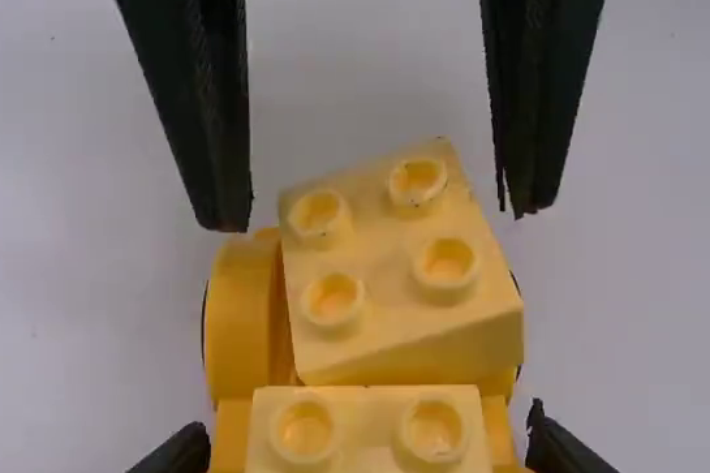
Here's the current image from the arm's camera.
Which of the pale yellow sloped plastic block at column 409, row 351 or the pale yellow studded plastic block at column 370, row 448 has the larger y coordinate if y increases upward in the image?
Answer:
the pale yellow sloped plastic block
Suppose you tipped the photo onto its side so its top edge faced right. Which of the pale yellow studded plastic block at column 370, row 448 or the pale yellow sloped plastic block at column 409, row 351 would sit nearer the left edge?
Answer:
the pale yellow studded plastic block
